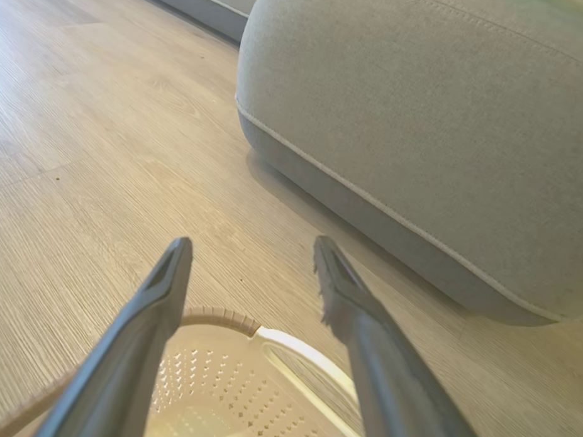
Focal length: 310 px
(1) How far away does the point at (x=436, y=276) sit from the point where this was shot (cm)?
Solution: Estimated at 45.0 centimeters.
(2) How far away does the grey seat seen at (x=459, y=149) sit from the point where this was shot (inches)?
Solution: Roughly 13.5 inches from the viewpoint.
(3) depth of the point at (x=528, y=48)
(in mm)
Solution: The depth is 290 millimeters.
